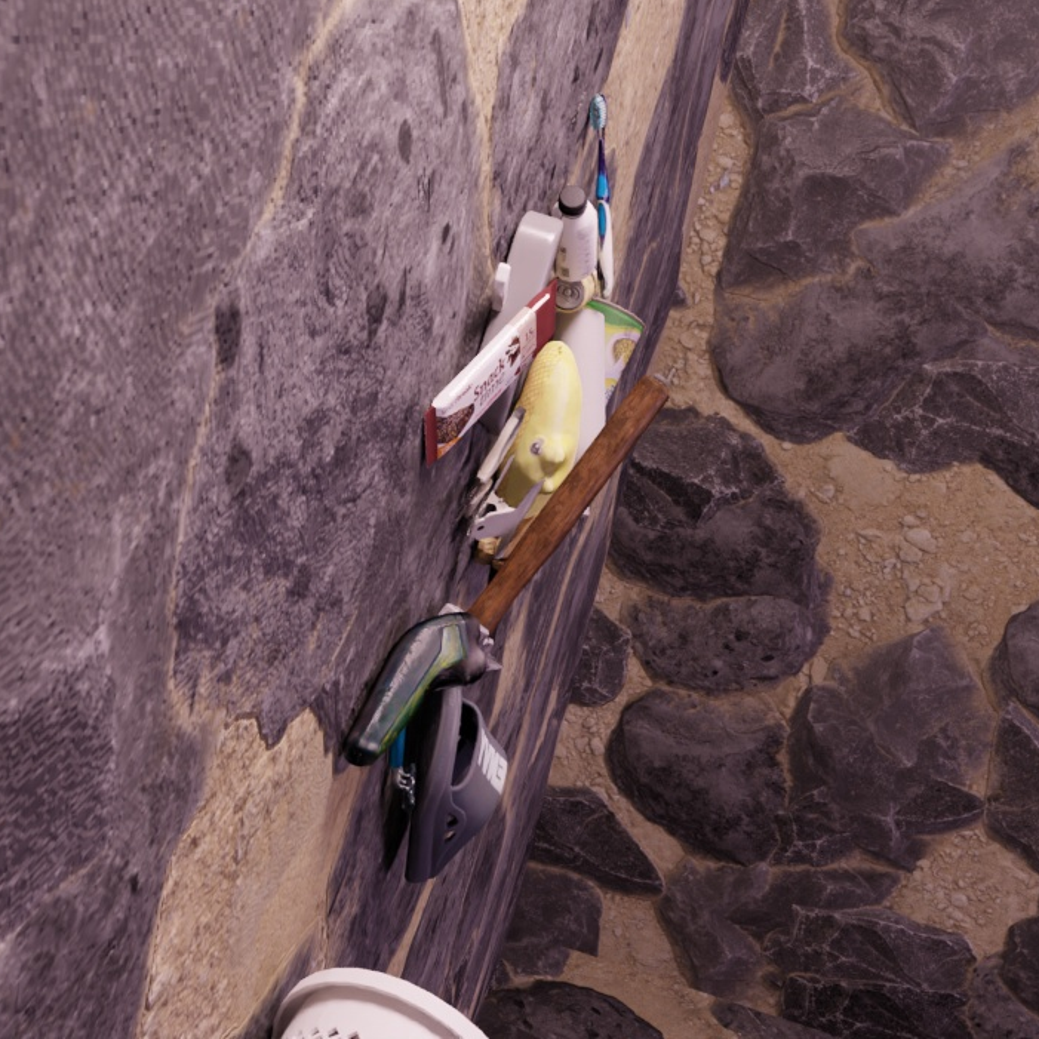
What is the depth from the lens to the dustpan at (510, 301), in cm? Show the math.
Edge pixels: (534, 211), (500, 429)
Actual span parallel to the image plane ≈ 16.9 cm
Span in pixels = √((534 - 500)² + (429 - 211)²) = 221 px
Focal length ≈ 1360 px
Distance = focal length × actual span / span in pixels = 1360 × 16.9 / 221 = 104.0 cm
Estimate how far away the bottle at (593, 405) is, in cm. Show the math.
Edge pixels: (562, 315), (572, 469)
Actual span parallel to the image plane ≈ 14.7 cm
Span in pixels = √((572 - 562)² + (469 - 315)²) = 154 px
Distance = focal length × actual span / span in pixels = 1360 × 14.7 / 154 = 129.8 cm
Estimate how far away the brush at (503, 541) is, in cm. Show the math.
Edge pixels: (514, 507), (486, 561)
Actual span parallel to the image plane ≈ 5.9 cm
Span in pixels = √((514 - 486)² + (561 - 507)²) = 61 px
Distance = focal length × actual span / span in pixels = 1360 × 5.9 / 61 = 131.5 cm
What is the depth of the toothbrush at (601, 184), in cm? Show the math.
Edge pixels: (596, 94), (606, 299)
Actual span parallel to the image plane ≈ 18.6 cm
Span in pixels = √((606 - 596)² + (299 - 94)²) = 205 px
Distance = focal length × actual span / span in pixels = 1360 × 18.6 / 205 = 123.4 cm
